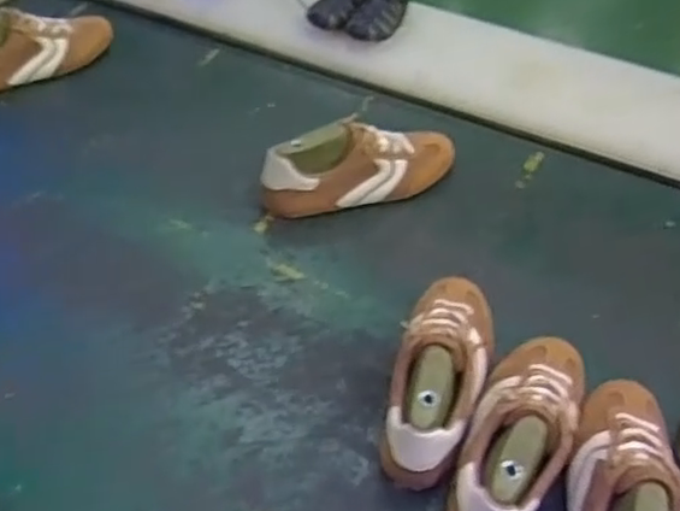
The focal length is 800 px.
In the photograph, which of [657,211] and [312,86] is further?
[312,86]

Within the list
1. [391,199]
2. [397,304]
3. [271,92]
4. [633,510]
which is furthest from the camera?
[271,92]

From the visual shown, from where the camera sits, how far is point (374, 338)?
88.2 centimetres

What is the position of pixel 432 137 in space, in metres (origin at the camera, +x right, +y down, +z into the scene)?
(0.127, -0.161, 1.100)

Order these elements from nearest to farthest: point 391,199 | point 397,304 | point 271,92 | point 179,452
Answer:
1. point 179,452
2. point 397,304
3. point 391,199
4. point 271,92

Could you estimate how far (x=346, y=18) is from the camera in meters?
1.28

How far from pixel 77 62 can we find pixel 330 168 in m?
0.50

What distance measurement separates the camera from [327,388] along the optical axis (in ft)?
2.69

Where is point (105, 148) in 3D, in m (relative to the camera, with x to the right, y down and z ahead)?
(-0.334, -0.152, 1.120)

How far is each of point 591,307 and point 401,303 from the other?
0.810 ft

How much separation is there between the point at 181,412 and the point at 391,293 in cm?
29.4

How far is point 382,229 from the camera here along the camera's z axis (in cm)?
102.6

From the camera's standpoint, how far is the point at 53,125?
113.3cm

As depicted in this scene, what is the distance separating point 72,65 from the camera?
123.3 cm

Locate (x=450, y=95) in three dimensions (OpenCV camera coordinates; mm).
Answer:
(176, -255, 1278)

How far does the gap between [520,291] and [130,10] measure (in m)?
0.84

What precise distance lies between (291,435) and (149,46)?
79.3 centimetres

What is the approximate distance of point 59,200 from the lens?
101.5cm

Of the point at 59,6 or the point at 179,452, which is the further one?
the point at 59,6

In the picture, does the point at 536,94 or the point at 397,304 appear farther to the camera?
the point at 536,94

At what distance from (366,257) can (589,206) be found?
0.36 m

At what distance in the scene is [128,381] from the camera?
787 millimetres

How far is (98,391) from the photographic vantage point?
77.2 centimetres
